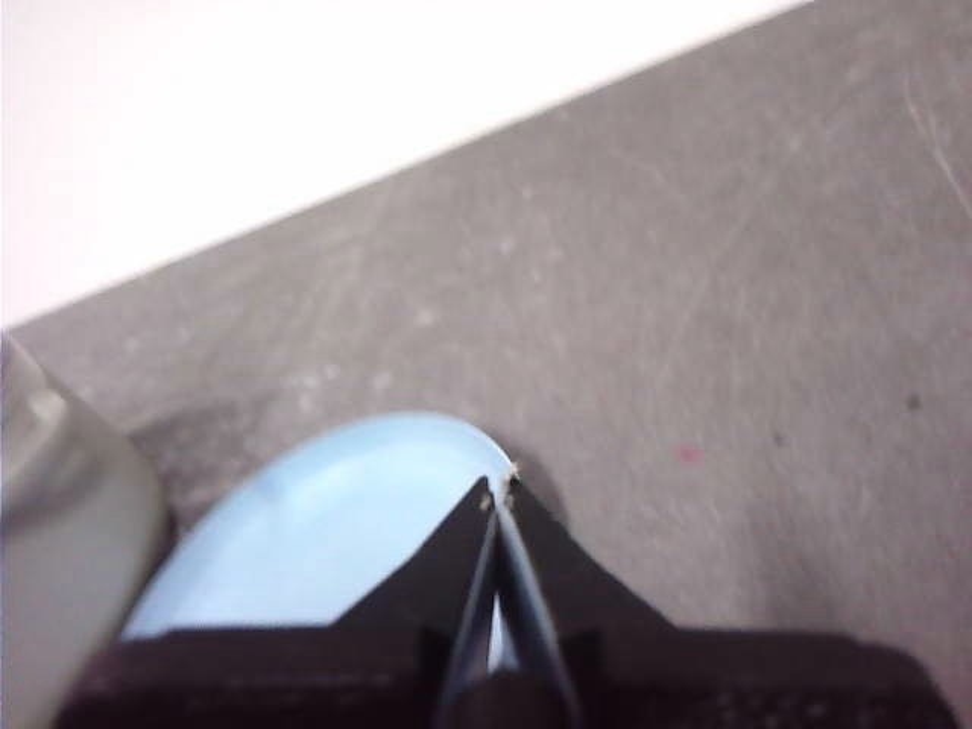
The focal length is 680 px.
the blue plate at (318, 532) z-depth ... 0.354m
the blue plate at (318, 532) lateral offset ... Left: 0.092m
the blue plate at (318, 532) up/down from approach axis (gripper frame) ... Down: 0.137m
